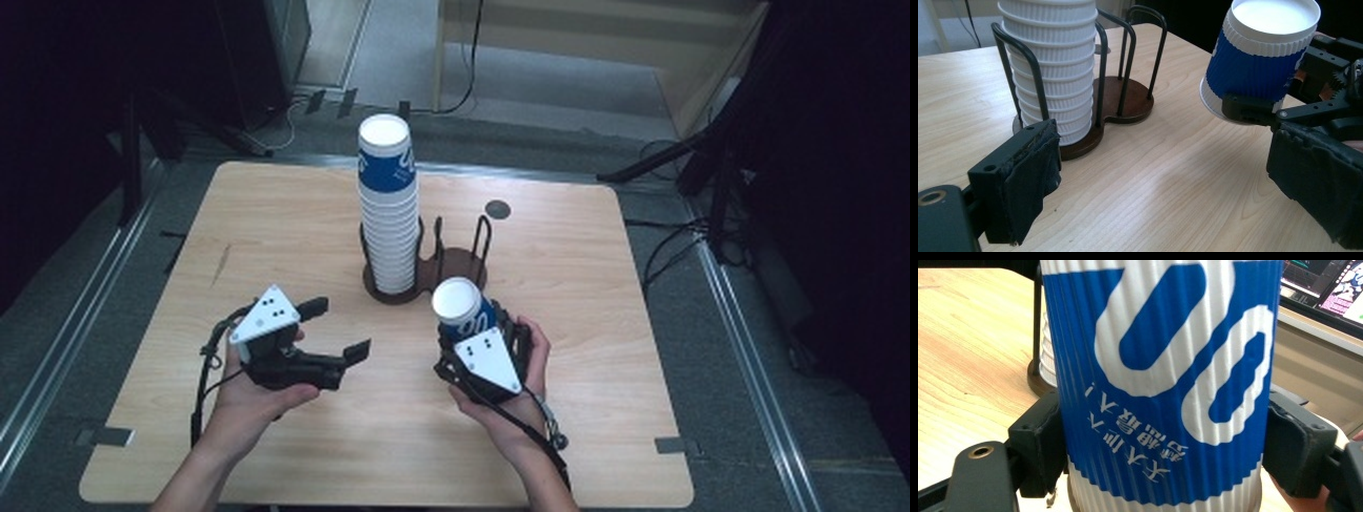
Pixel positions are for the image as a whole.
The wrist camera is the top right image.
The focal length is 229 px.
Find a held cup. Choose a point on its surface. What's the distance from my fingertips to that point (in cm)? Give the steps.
Where the fingertips would meet: at (1160, 141), depth ≈ 11.4 cm
Held cup: at (1258, 58), depth ≈ 16.0 cm
Ahead = object depth - fingertip depth = 16.0 - 11.4 = 4.6 cm
Right of the fingertips ≈ 7.4 cm
Down from the fingertips ≈ -5.5 cm
Straight-line distance = √(ahead² + right² + down²) = √(4.6² + 7.4² + (-5.5)²) = 10.3 cm
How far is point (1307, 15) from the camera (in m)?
0.16
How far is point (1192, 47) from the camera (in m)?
0.58
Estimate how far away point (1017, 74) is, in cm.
20.4
